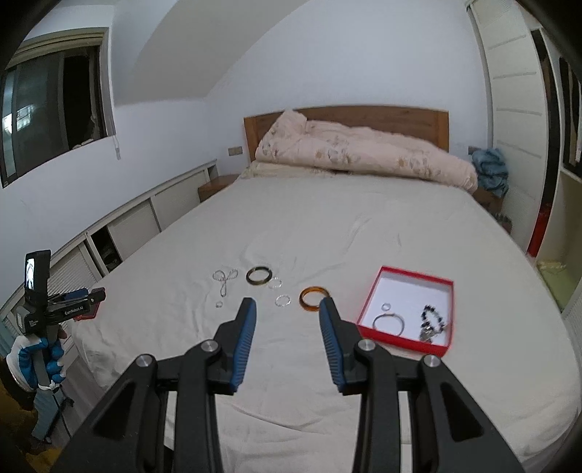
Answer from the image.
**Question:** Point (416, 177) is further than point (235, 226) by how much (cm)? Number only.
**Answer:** 29.4

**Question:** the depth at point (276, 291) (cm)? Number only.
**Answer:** 57.6

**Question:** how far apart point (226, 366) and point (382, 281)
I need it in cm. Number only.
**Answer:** 54.8

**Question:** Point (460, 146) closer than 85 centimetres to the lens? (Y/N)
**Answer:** N

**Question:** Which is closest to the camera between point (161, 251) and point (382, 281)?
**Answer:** point (382, 281)

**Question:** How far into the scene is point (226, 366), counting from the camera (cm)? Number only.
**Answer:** 7.1

